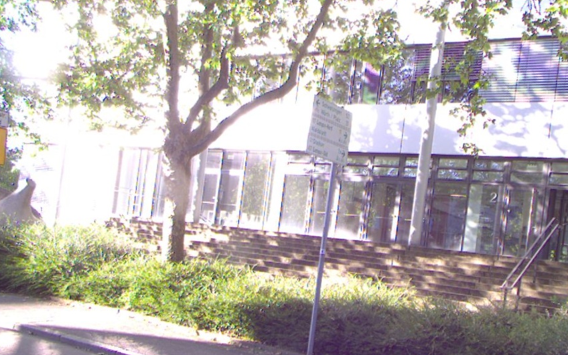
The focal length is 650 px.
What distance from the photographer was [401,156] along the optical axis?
23.3 m

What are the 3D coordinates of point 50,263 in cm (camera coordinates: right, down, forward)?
(-448, 160, 1270)

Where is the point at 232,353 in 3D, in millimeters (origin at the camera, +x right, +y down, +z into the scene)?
(-734, 2439, 9261)

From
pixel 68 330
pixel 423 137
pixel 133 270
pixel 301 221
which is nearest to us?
pixel 68 330

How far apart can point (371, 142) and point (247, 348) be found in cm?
1495

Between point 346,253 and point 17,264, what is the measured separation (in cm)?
876

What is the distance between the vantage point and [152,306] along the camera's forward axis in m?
11.2

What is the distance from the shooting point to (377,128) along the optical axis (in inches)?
939

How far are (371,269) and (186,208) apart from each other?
670 cm

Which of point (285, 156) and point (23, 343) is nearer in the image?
point (23, 343)

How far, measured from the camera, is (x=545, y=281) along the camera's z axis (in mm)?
14928

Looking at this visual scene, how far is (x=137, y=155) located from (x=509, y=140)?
720 inches

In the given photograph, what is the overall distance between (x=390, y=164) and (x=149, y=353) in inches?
834

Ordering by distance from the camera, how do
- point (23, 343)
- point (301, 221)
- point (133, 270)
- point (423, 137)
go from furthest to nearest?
point (301, 221), point (423, 137), point (133, 270), point (23, 343)

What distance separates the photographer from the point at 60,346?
8998 mm

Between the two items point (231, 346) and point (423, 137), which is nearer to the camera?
point (231, 346)

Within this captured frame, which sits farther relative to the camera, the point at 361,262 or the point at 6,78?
the point at 6,78

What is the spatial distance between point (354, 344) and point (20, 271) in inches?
290

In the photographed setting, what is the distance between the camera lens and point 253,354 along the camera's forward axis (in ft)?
30.9

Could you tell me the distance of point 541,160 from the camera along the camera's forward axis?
20.6m

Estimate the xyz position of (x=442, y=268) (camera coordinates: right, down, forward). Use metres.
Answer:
(4.05, 2.22, 16.40)

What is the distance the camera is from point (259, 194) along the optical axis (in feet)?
121

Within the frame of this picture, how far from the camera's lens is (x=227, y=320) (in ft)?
33.4
